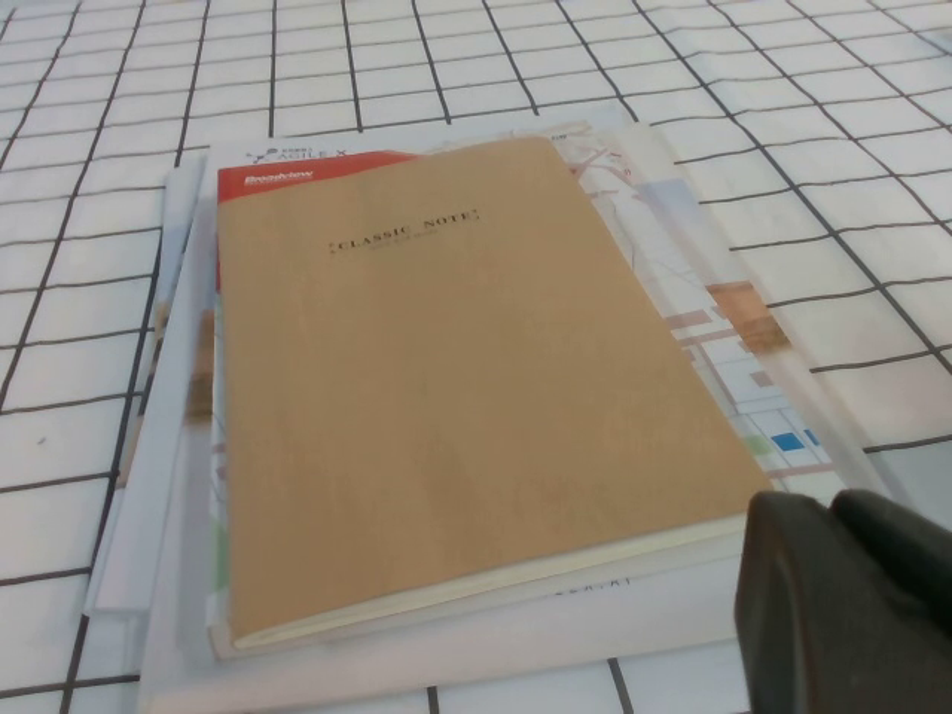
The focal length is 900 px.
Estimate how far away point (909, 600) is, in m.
0.085
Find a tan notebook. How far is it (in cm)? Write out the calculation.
Position in the image: (470, 415)
Edge pixels: (229, 429), (670, 335)
Span in pixels = √((670 - 229)² + (429 - 335)²) = 451 px
Physical span ≈ 13.8 cm
Depth = focal length × physical span / span in pixels = 900 × 13.8 / 451 = 27.5 cm
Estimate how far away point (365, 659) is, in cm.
23.4
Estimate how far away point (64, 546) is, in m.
0.281
